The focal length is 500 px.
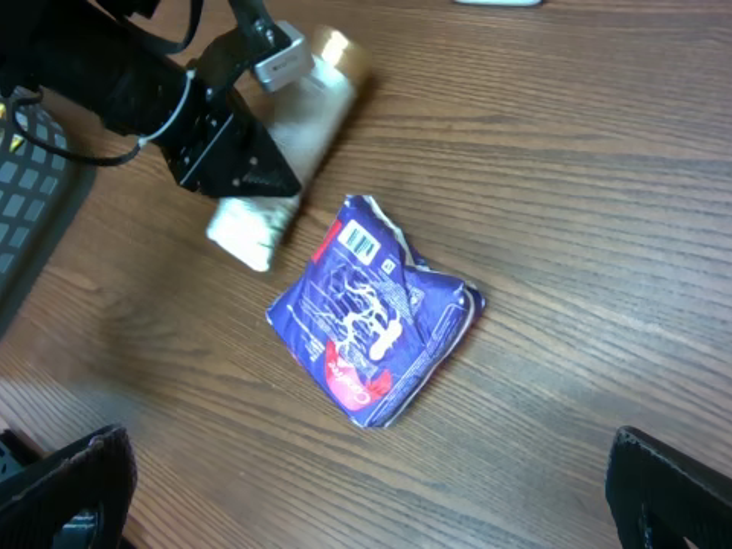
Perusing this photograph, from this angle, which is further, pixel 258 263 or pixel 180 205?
pixel 180 205

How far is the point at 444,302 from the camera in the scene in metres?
0.330

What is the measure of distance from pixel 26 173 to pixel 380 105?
1.380ft

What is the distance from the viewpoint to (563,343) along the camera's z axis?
34.6 centimetres

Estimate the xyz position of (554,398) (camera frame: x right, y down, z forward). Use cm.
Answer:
(13.1, 8.6, 34.3)

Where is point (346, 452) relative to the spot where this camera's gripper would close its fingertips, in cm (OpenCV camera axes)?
(-1.5, 11.0, 30.7)

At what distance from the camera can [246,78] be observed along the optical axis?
500 millimetres

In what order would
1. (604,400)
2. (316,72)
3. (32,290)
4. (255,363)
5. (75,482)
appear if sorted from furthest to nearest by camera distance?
(32,290), (255,363), (316,72), (604,400), (75,482)

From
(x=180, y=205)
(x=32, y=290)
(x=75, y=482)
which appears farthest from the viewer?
(x=32, y=290)

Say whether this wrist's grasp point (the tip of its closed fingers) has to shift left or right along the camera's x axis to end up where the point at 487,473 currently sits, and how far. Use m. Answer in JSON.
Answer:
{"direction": "right", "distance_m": 0.087}

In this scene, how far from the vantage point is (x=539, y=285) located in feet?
1.179

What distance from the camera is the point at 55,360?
1.888 ft

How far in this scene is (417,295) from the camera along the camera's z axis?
0.336m

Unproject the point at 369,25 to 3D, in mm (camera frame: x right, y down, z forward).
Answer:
(4, -236, 464)

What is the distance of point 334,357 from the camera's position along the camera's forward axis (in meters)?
0.355

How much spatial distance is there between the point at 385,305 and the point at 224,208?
0.611 ft

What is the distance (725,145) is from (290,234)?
34.2cm

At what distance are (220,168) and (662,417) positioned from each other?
13.29 inches

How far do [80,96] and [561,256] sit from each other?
331 mm

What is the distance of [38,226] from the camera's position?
597 millimetres

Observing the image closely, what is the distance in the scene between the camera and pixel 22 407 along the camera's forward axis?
23.16 inches

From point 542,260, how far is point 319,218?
19.7 centimetres

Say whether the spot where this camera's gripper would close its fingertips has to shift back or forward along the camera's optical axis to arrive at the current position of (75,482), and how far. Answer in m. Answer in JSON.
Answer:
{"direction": "back", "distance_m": 0.018}

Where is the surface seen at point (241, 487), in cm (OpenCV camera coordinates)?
(-11.0, 18.9, 43.9)

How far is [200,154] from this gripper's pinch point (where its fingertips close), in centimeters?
28.7

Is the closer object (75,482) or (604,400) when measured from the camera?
(75,482)

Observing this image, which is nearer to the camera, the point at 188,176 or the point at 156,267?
the point at 188,176
